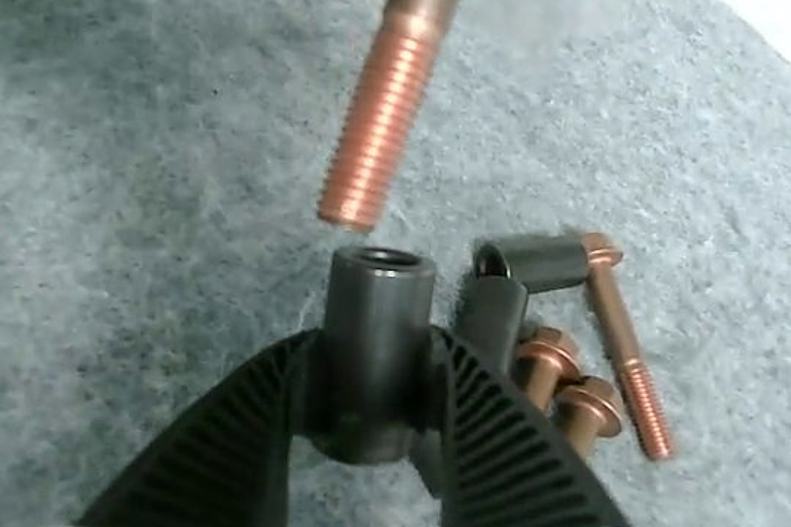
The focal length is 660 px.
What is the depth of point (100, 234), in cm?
17.9
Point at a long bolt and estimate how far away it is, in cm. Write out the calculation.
Pixel: (645, 410)
Edges: (594, 233), (656, 461)
Span in pixels = √((656 - 594)² + (461 - 233)²) = 236 px
True span ≈ 7.6 cm
Depth = focal length × true span / span in pixels = 660 × 7.6 / 236 = 21.3 cm
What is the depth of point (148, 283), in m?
0.18
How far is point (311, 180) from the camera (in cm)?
21.6
